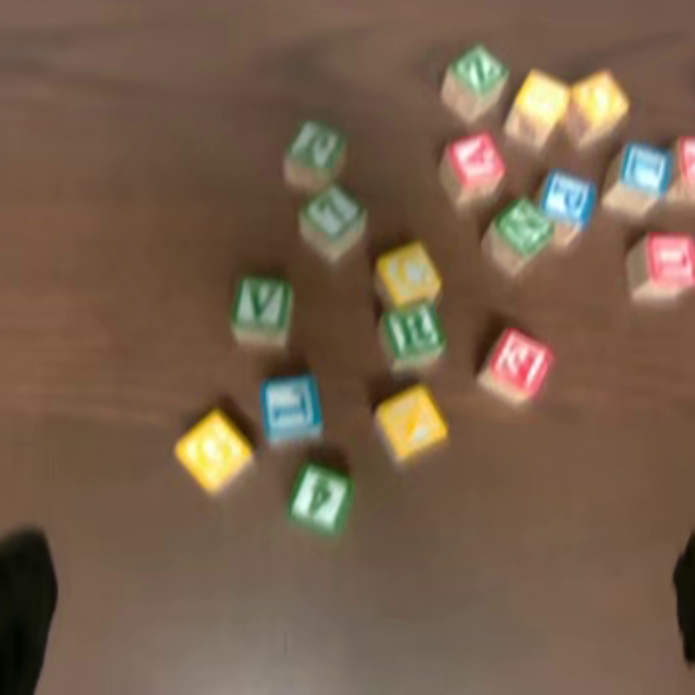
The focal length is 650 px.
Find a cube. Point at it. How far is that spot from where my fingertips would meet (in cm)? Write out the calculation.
Where the fingertips would meet: pixel (354, 565), depth ≈ 9.5 cm
Cube: pixel (216, 454), depth ≈ 34.6 cm
Ahead = object depth − fingertip depth = 34.6 − 9.5 = 25.1 cm
Right of the fingertips ≈ -7.6 cm
Down from the fingertips ≈ 2.9 cm
Total distance = √(ahead² + right² + down²) = √(25.1² + (-7.6)² + 2.9²) = 26.4 cm
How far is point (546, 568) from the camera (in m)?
0.370
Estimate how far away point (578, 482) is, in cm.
38.3
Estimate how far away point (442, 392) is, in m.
0.393
